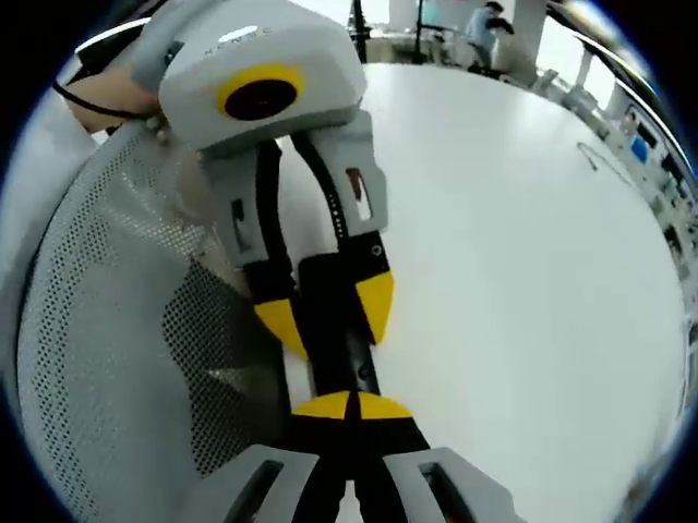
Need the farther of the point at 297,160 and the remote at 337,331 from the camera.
point at 297,160
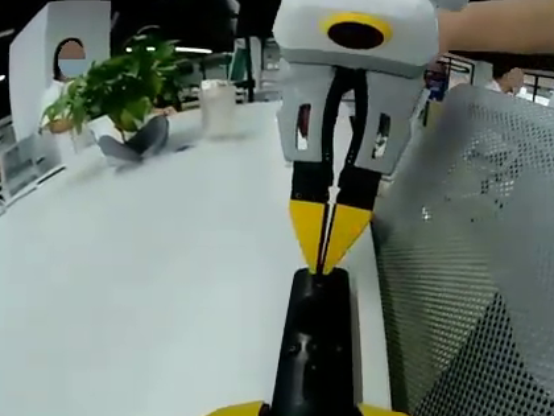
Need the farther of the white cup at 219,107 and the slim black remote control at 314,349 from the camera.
white cup
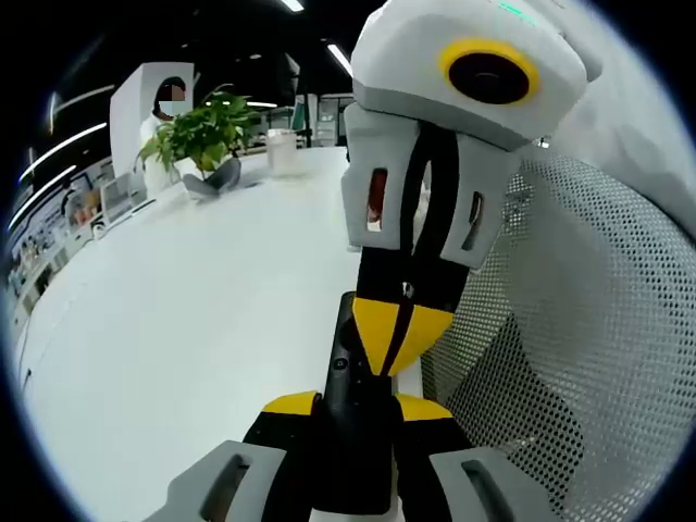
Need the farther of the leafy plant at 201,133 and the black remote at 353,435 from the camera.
leafy plant
